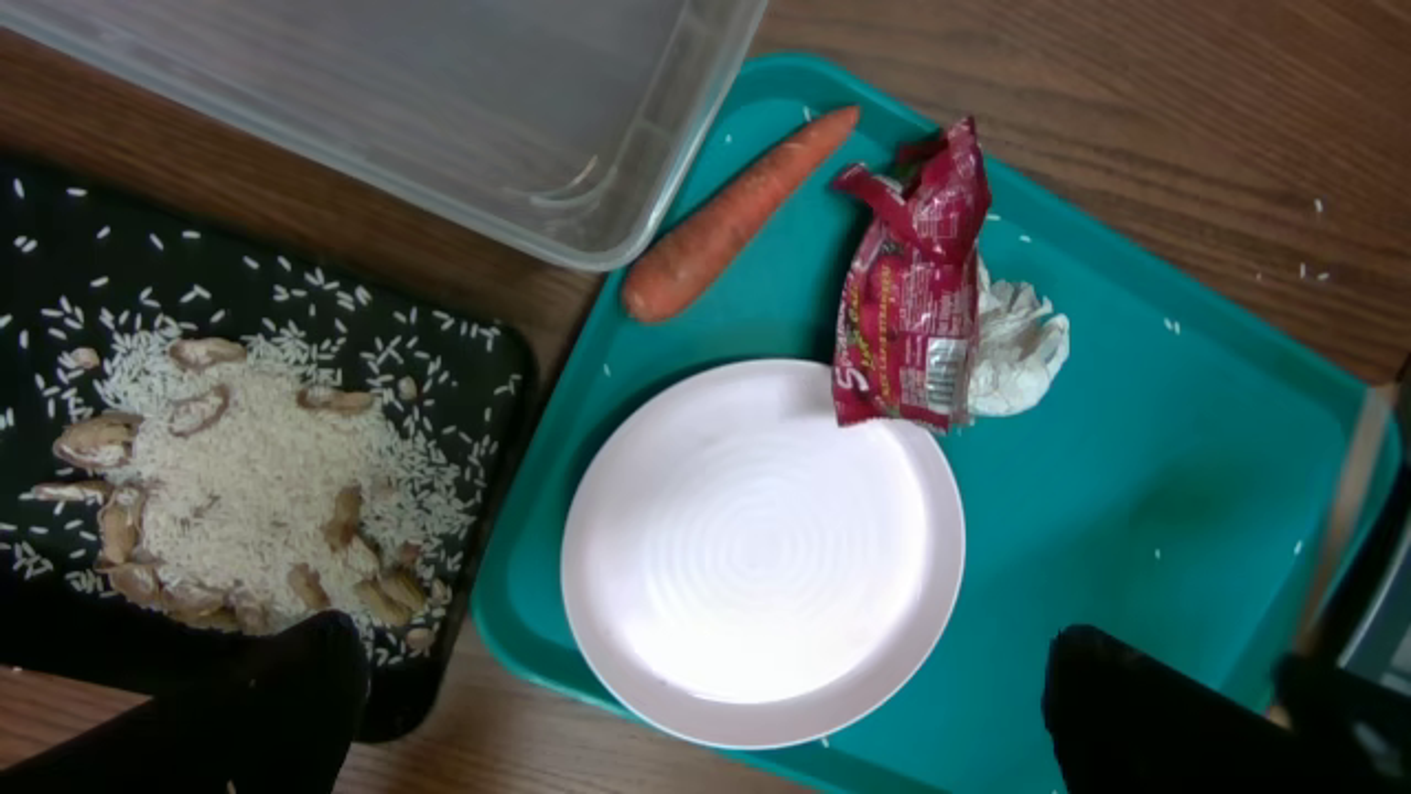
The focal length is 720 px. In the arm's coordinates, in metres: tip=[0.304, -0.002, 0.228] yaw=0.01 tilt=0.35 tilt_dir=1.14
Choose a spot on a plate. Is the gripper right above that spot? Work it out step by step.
Plate: pixel (766, 532)
Going straight down, the gripper lands at: (625, 399)
Gap right in the image ~ 0.065 m
Gap up in the image ~ -0.063 m
Image right, in the arm's axes = (cos(yaw), sin(yaw)) = (cos(0.01), sin(0.01)) = (1.000, 0.010)
Image up, in the arm's axes = (-sin(yaw), cos(yaw)) = (-0.010, 1.000)
Move = gap right * image right + gap up * image up = 0.065 * (1.000, 0.010) + (-0.063) * (-0.010, 1.000) = (0.066, -0.062) m
New position = tip + move = (0.304, -0.002) + (0.066, -0.062) = (0.370, -0.064) m
Length of the move = sqrt(0.066**2 + (-0.062)**2) = 0.091 m
Lined up (within 0.02 m)? 0.091 >= 0.02, so no
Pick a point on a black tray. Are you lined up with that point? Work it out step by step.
Black tray: pixel (76, 636)
Going straight down, the gripper lands at: (625, 399)
Gap right in the image ~ -0.228 m
Gap up in the image ~ -0.098 m
Image right, in the arm's axes = (cos(yaw), sin(yaw)) = (cos(0.01), sin(0.01)) = (1.000, 0.010)
Image up, in the arm's axes = (-sin(yaw), cos(yaw)) = (-0.010, 1.000)
Move = gap right * image right + gap up * image up = -0.228 * (1.000, 0.010) + (-0.098) * (-0.010, 1.000) = (-0.227, -0.100) m
New position = tip + move = (0.304, -0.002) + (-0.227, -0.100) = (0.077, -0.102) m
Length of the move = sqrt((-0.227)**2 + (-0.100)**2) = 0.248 m
Lined up (within 0.02 m)? 0.248 >= 0.02, so no
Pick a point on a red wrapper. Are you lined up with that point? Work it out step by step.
Red wrapper: pixel (909, 312)
Going straight down, the gripper lands at: (625, 399)
Gap right in the image ~ 0.119 m
Gap up in the image ~ 0.041 m
Image right, in the arm's axes = (cos(yaw), sin(yaw)) = (cos(0.01), sin(0.01)) = (1.000, 0.010)
Image up, in the arm's axes = (-sin(yaw), cos(yaw)) = (-0.010, 1.000)
Move = gap right * image right + gap up * image up = 0.119 * (1.000, 0.010) + 0.041 * (-0.010, 1.000) = (0.119, 0.042) m
New position = tip + move = (0.304, -0.002) + (0.119, 0.042) = (0.423, 0.040) m
Length of the move = sqrt(0.119**2 + 0.042**2) = 0.126 m
Lined up (within 0.02 m)? 0.126 >= 0.02, so no
